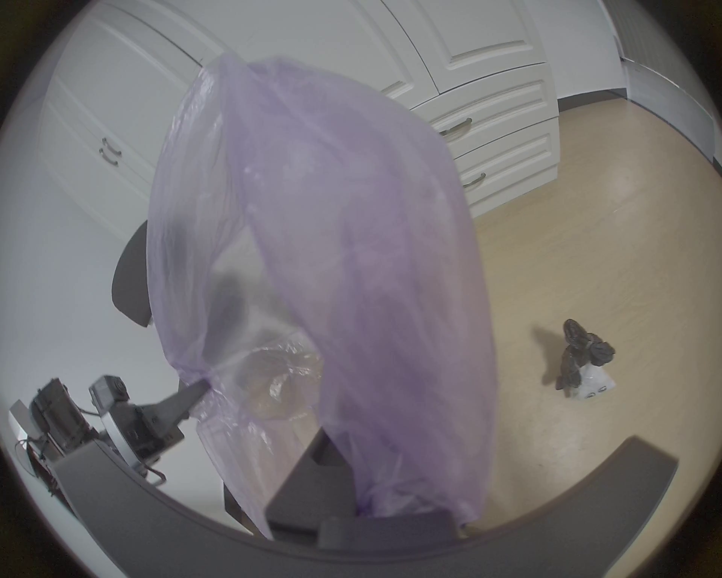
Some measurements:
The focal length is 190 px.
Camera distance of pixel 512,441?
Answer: ~29.5 cm.
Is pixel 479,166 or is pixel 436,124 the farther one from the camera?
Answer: Pixel 479,166.
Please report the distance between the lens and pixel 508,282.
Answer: ~47.9 cm.
